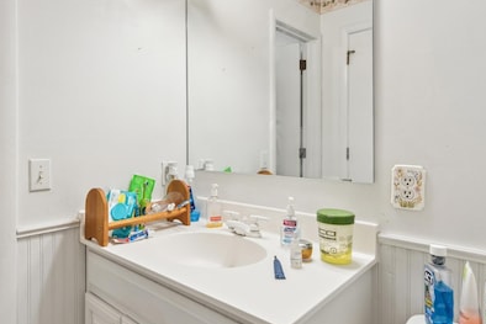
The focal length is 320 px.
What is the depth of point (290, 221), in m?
1.046
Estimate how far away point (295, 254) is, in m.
0.894
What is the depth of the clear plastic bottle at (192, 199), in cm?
144.1
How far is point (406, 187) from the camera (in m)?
0.923
